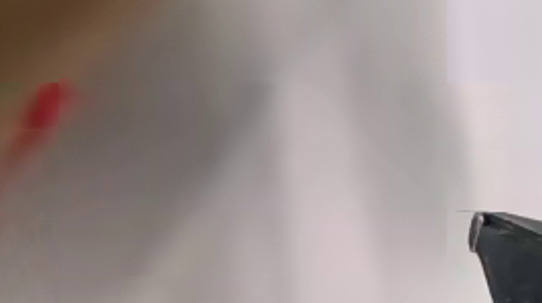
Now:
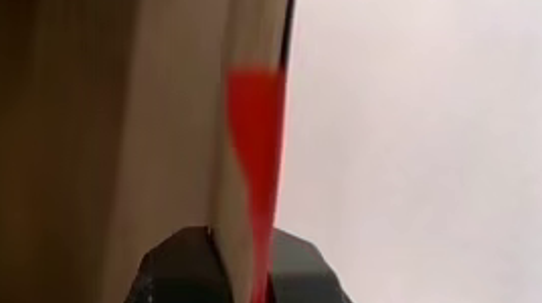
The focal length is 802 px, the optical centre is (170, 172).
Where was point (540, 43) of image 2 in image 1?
out of view
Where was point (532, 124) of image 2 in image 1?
out of view
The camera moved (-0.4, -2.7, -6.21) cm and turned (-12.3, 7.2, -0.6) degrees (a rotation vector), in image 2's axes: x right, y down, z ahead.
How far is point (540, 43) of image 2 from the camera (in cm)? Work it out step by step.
Match in image 1: out of view, so can't triangulate
Estimated depth ≈ 20.4 cm
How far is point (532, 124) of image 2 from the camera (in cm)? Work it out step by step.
Match in image 1: out of view, so can't triangulate
Estimated depth ≈ 20.3 cm
